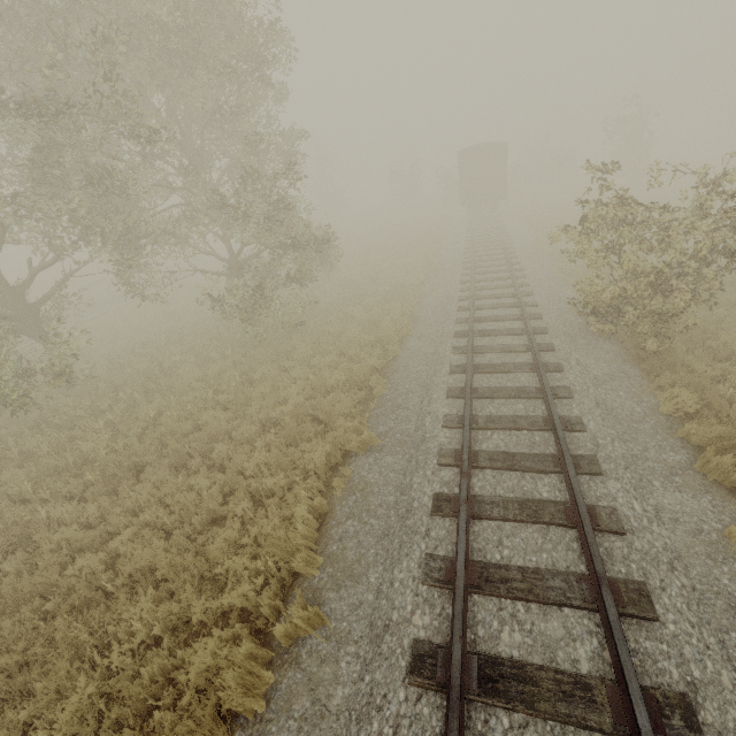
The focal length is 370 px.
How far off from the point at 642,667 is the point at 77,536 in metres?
8.50

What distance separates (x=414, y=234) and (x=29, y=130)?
78.8 ft

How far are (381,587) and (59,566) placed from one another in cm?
551

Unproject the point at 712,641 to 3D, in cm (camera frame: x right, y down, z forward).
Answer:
(349, 276, 372)

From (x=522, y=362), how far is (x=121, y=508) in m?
9.24

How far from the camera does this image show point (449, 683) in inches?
143

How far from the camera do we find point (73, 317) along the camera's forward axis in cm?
2241

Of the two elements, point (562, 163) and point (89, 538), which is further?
point (562, 163)

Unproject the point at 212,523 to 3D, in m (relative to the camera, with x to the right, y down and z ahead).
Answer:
(-2.94, 2.94, 6.95)

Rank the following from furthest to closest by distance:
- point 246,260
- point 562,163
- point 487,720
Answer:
point 562,163, point 246,260, point 487,720

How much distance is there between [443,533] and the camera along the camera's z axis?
5.20m

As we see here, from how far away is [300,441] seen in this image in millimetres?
8438

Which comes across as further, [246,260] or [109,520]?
[246,260]

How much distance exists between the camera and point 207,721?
3.93 meters

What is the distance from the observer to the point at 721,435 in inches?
234

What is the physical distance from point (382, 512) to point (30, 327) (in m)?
13.0

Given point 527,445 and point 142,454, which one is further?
point 142,454

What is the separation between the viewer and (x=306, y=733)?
366 cm

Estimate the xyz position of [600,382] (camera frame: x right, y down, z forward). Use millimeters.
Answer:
(5011, 309, 7918)

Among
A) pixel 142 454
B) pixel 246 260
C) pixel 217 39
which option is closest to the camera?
pixel 142 454

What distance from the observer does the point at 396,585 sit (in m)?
4.68

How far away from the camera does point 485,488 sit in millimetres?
5754
